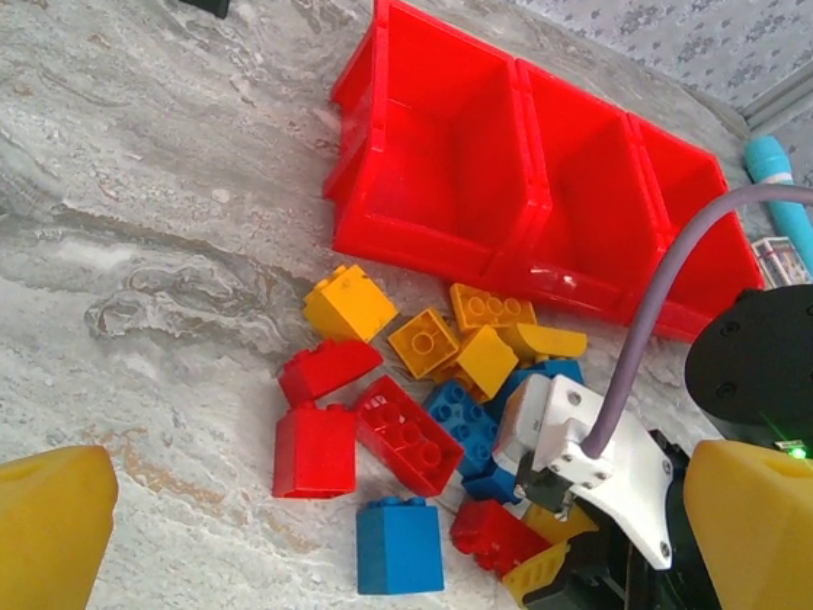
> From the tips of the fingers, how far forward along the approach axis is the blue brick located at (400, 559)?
114 millimetres
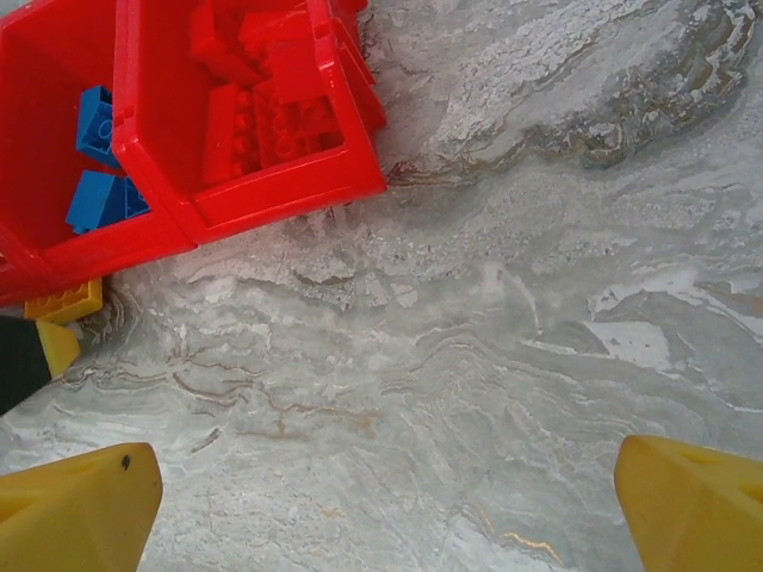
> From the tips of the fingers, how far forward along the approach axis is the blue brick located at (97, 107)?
272 millimetres
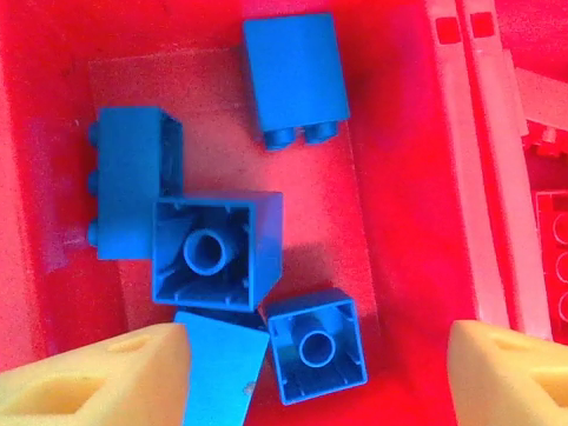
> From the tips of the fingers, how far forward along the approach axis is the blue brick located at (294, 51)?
92 millimetres
